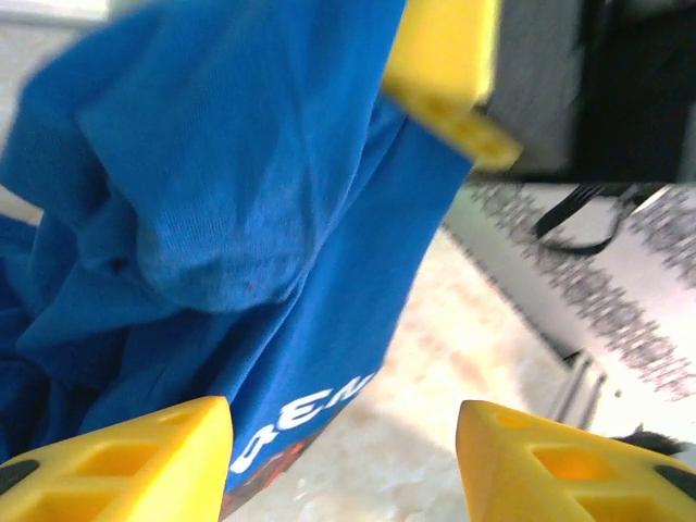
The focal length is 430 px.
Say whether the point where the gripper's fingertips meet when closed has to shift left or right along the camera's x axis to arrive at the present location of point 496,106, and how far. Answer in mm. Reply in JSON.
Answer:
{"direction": "right", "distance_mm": 38}

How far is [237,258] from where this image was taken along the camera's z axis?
104mm

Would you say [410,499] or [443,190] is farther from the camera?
[410,499]

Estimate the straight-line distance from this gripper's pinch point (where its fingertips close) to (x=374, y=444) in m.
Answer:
0.317

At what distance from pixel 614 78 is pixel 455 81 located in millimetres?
62

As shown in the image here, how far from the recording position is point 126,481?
60 millimetres

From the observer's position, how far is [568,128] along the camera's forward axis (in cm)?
12.2

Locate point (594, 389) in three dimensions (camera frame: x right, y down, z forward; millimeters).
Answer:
(363, 179, 607)

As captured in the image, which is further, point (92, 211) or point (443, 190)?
point (443, 190)

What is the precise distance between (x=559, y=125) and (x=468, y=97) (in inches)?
1.33

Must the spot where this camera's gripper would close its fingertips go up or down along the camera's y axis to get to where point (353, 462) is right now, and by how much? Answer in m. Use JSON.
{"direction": "down", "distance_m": 0.134}

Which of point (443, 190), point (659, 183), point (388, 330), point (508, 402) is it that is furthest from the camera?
point (508, 402)

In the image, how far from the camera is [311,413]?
23.6 centimetres

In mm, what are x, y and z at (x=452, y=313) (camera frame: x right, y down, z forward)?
(144, 63, 548)

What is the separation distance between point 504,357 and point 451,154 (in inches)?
18.53

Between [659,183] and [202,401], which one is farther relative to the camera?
[659,183]

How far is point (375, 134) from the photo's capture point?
122 mm

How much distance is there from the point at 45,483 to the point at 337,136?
0.265ft

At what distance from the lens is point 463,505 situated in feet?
1.277

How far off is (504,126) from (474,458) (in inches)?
3.18

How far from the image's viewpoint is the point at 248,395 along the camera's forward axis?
177mm

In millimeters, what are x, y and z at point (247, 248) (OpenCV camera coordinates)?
(-22, -4, 102)

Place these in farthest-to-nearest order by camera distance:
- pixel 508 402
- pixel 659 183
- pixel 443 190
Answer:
1. pixel 508 402
2. pixel 443 190
3. pixel 659 183

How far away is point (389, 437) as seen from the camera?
39.4cm

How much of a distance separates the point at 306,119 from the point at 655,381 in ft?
2.307

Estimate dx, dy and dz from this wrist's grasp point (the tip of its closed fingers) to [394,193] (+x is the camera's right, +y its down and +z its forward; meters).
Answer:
(0.017, -0.059, 0.052)

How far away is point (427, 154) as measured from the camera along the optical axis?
0.450 ft
